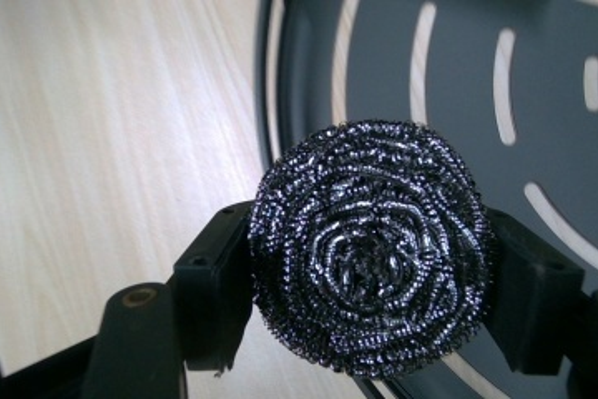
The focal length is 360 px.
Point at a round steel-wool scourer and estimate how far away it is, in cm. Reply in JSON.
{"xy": [371, 236], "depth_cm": 6.7}
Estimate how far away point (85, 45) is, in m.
0.21
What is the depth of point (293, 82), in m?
0.19
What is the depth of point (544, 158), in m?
0.17
